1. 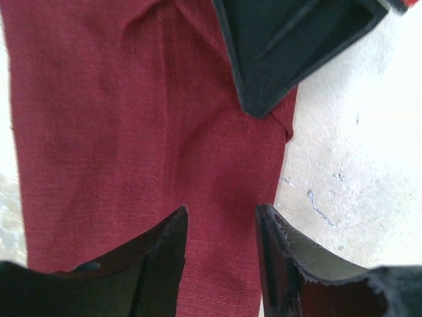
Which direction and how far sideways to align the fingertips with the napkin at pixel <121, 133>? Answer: Left by 65 mm.
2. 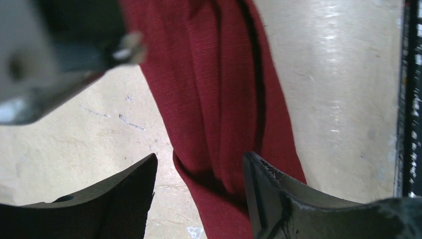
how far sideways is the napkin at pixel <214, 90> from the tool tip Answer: Right by 8 mm.
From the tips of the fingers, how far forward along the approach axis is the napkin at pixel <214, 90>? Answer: 58 mm.
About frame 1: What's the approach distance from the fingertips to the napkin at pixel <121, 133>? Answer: 48 mm.
